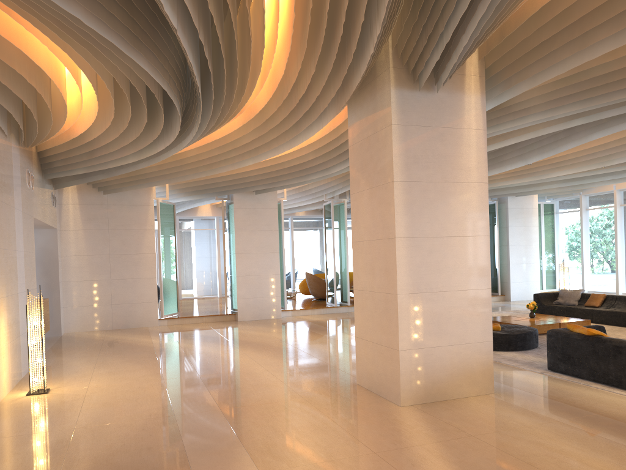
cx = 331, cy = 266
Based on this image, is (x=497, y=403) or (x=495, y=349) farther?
(x=495, y=349)

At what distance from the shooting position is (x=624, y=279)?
17127mm

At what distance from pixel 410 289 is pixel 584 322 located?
657cm

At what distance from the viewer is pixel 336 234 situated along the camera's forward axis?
1706cm

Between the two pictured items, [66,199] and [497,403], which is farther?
[66,199]

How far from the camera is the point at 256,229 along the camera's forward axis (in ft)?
49.8

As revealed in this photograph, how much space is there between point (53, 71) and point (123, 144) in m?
2.58

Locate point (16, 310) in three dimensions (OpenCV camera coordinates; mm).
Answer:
(-4702, 660, 8093)

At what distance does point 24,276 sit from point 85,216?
5501mm

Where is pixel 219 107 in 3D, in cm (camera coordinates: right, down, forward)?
(-150, -213, 726)

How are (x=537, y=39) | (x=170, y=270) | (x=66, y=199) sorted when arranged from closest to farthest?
1. (x=537, y=39)
2. (x=66, y=199)
3. (x=170, y=270)

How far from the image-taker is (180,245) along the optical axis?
21.9m

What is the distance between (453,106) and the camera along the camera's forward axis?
20.5ft

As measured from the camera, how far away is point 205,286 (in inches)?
875

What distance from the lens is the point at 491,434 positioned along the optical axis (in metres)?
5.00

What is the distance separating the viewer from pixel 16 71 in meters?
6.48

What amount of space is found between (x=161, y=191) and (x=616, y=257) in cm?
1413

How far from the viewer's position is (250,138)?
9.39 metres

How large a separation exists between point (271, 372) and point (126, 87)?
4354 mm

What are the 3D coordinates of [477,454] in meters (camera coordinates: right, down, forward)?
(1.21, 1.57, 4.53)

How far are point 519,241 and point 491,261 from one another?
1179 mm

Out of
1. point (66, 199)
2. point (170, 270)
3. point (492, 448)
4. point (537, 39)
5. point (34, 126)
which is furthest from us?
point (170, 270)

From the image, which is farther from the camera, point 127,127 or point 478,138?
point 127,127
